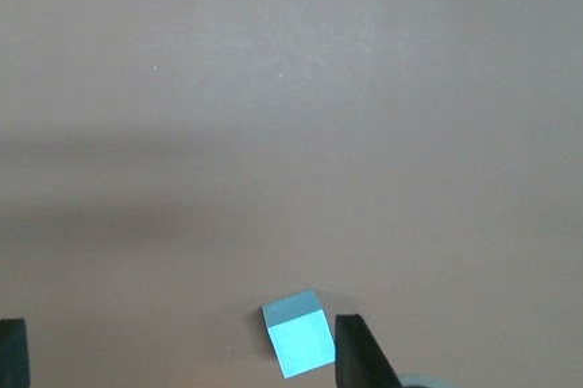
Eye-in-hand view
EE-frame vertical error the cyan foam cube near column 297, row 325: Down 18.2 cm
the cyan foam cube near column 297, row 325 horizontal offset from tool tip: Right 9.6 cm
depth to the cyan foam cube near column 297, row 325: 53.8 cm
